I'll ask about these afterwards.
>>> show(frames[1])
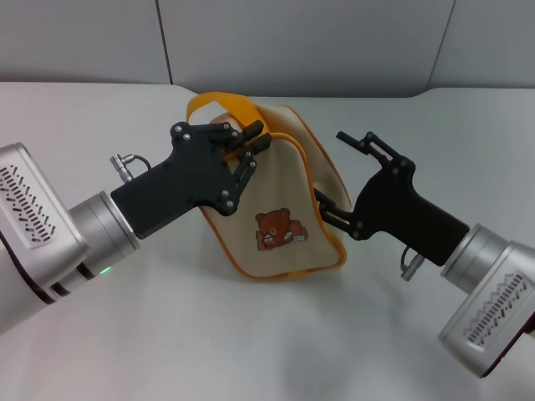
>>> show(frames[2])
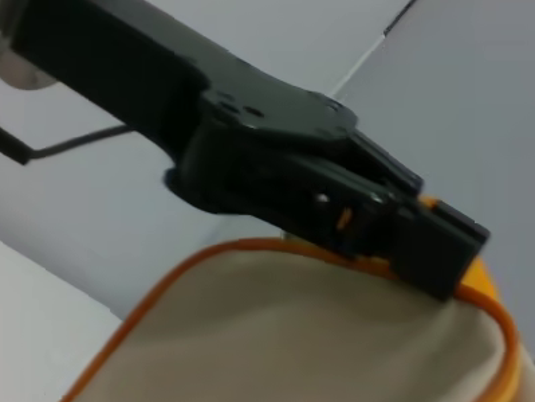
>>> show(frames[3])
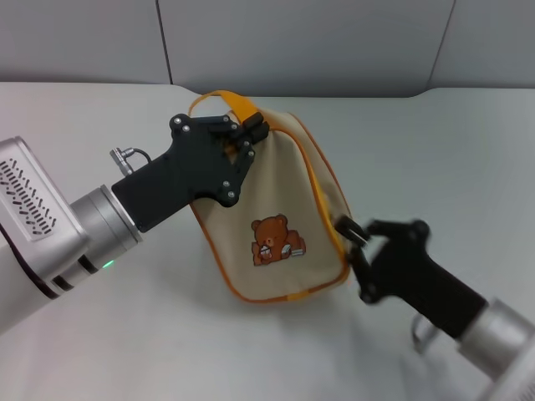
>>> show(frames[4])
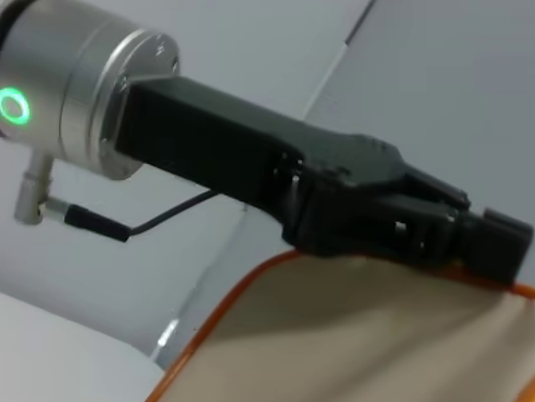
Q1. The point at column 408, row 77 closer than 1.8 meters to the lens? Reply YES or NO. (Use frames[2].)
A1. YES

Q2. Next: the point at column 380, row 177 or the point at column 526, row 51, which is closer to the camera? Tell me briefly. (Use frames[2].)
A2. The point at column 380, row 177.

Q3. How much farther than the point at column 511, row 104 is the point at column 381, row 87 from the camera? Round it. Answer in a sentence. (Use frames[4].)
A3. The point at column 381, row 87 is 0.14 meters farther back.

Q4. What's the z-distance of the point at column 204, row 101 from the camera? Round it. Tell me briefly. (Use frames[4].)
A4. 0.27 meters.

